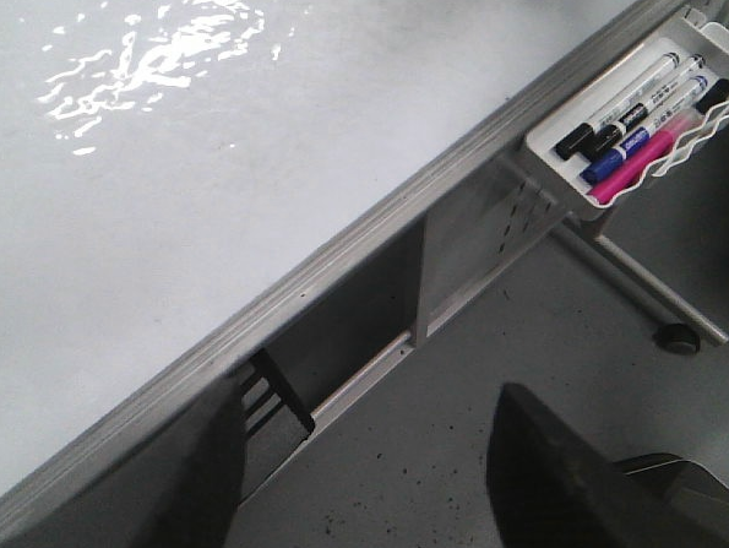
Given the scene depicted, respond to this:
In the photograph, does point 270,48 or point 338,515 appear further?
point 338,515

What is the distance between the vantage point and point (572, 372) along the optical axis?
3.590 feet

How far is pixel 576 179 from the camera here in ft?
1.568

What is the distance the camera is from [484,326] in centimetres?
113.9

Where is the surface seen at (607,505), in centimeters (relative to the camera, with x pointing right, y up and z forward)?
(3.0, -2.8, 7.6)

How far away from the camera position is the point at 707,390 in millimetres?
1066

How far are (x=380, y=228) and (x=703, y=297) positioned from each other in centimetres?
104.6

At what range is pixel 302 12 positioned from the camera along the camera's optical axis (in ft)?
0.815

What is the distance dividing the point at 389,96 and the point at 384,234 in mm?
65

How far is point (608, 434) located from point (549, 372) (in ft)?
0.450

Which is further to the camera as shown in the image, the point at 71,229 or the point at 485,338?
the point at 485,338

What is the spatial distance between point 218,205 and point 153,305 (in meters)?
0.049

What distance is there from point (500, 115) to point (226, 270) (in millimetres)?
161

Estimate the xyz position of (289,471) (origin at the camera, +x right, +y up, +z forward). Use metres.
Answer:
(-0.127, -0.335, 1.046)

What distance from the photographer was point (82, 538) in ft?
0.213

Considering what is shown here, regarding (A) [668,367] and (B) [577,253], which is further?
(B) [577,253]

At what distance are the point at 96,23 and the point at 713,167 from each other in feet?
4.288

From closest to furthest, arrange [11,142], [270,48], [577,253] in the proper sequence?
[11,142] → [270,48] → [577,253]

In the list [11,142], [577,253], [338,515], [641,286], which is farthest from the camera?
[577,253]

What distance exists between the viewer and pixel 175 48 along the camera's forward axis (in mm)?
228

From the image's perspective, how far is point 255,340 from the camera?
27.3 cm

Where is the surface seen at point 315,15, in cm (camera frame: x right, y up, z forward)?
(-2.1, 10.9, 25.2)

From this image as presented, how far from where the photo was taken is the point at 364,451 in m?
1.054
